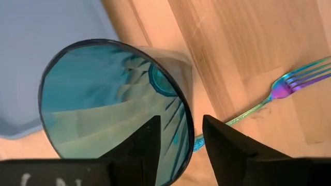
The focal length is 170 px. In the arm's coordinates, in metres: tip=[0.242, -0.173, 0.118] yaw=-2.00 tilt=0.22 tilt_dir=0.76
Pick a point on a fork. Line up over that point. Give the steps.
Fork: pixel (290, 82)
Going straight down, the gripper lands at: (193, 85)
Offset right in the image ≈ 0.114 m
Offset up in the image ≈ 0.009 m
Image right, in the arm's axes = (cos(yaw), sin(yaw)) = (cos(-2.00), sin(-2.00)) = (-0.416, -0.909)
Image up, in the arm's axes = (-sin(yaw), cos(yaw)) = (0.909, -0.416)
Move = offset right × image right + offset up × image up = 0.114 × (-0.416, -0.909) + 0.009 × (0.909, -0.416) = (-0.039, -0.107) m
Goal = tip + move = (0.242, -0.173) + (-0.039, -0.107) = (0.203, -0.280) m
Length of the move = √((-0.039)² + (-0.107)²) = 0.114 m
Lined up before the move (within 0.02 m)? 0.114 ≥ 0.02, so no
